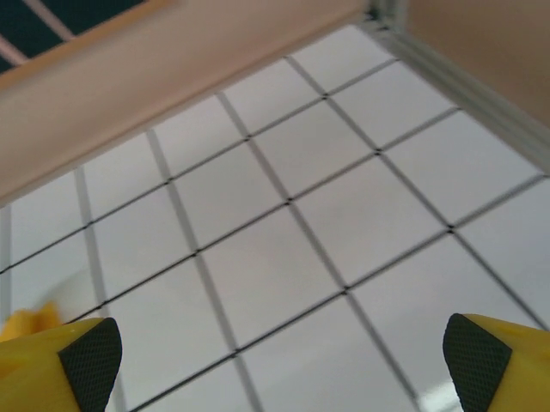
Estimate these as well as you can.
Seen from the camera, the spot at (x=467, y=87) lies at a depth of 34.7 centimetres.
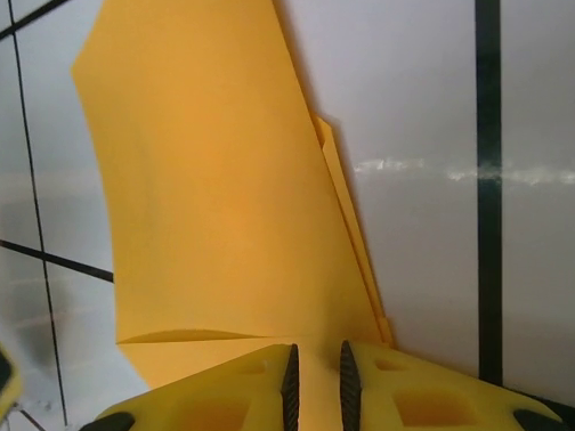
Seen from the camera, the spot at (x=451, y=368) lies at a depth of 8.0 centimetres.
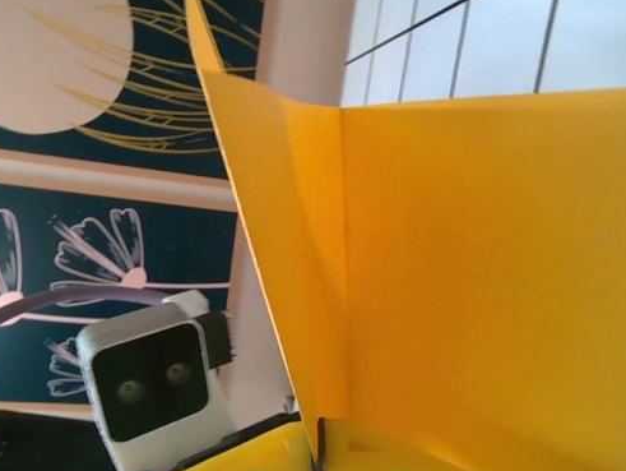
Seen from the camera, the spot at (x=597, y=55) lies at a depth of 24.5 centimetres.
